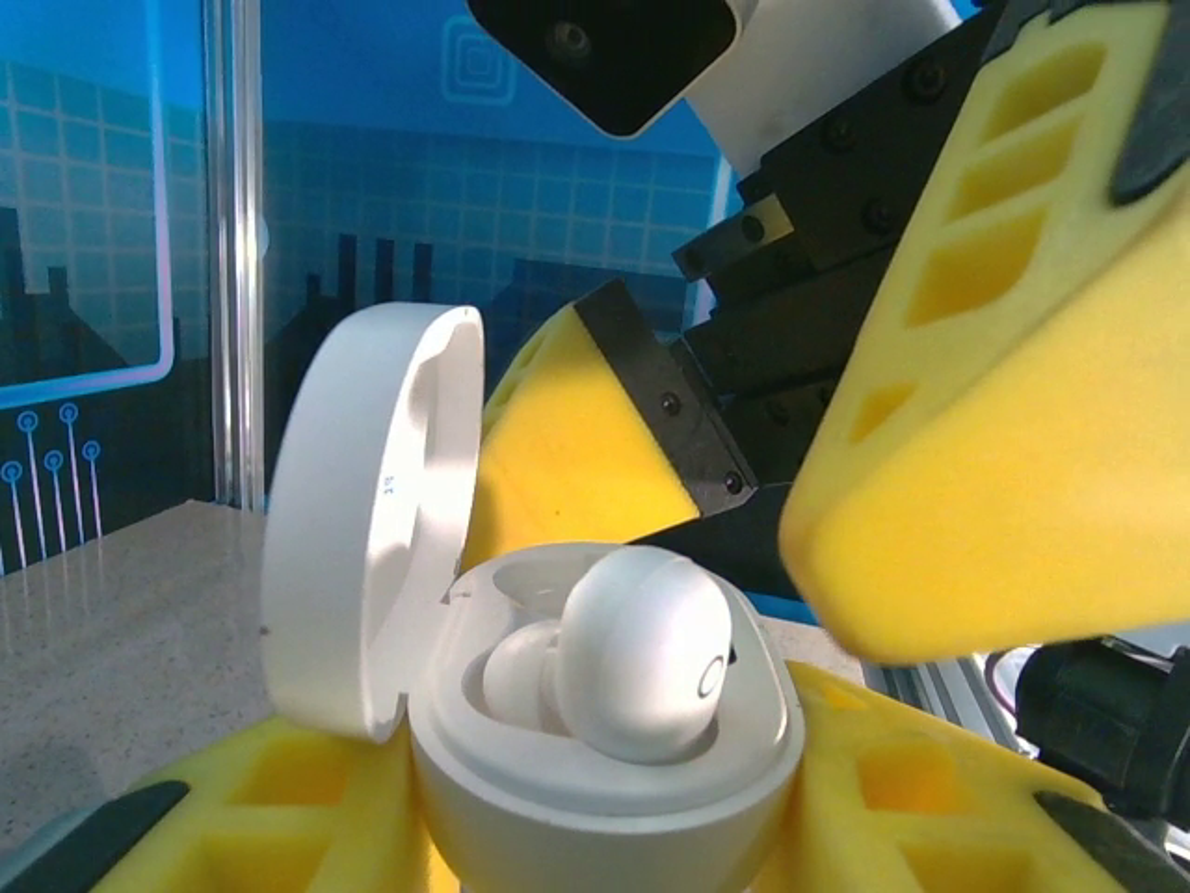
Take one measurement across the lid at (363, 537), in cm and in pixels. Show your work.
Physical size ≈ 4.3 cm
Edge pixels: (327, 729), (408, 303)
Size in the image = √((408 - 327)² + (729 - 303)²) = 434 px
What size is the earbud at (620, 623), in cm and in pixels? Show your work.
Physical size ≈ 2.0 cm
Edge pixels: (583, 740), (646, 547)
Size in the image = √((646 - 583)² + (740 - 547)²) = 203 px
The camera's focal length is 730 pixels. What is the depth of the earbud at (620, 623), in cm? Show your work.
Distance from the camera = focal length · physical size / size in the image = 730 · 2.0 / 203 = 7.2 cm
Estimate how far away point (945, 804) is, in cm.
7.0
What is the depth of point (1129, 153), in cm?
5.0
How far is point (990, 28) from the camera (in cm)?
9.5
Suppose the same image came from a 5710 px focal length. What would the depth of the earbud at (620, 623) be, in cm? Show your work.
Distance from the camera = focal length · physical size / size in the image = 5710 · 2.0 / 203 = 56.3 cm
